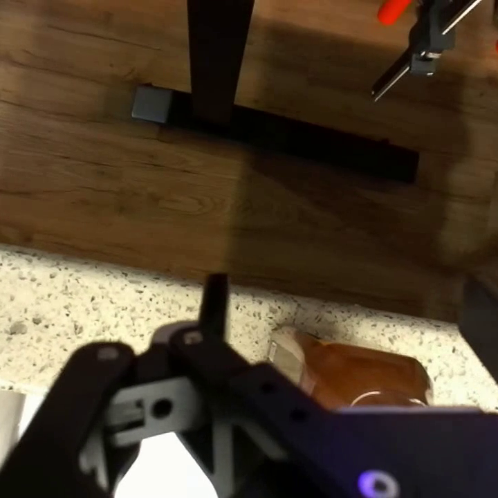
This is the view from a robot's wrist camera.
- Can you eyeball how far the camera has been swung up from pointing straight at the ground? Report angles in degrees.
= 9
